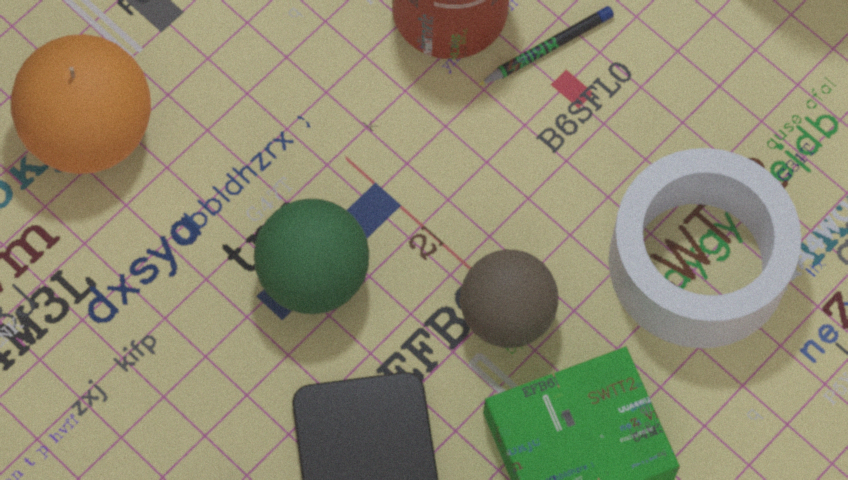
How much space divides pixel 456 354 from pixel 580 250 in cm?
9.9

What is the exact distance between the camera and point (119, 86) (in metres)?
1.378

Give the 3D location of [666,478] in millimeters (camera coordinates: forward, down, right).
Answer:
(1357, 135, 137)

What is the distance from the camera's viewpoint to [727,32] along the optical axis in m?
1.474

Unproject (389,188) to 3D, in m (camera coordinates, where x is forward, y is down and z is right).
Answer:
(1.432, -0.031, -0.021)

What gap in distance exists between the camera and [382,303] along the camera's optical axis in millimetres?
1405

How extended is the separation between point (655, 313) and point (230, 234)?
256mm

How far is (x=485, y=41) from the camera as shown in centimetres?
145.0

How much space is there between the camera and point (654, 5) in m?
1.480

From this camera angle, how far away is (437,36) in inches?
56.31

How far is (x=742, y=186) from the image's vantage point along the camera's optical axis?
1389 millimetres

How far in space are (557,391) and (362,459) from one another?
0.117 m

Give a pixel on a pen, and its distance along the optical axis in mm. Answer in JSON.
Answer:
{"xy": [550, 44], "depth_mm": 1460}

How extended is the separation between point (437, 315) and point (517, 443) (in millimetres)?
101

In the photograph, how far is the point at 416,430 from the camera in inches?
53.89
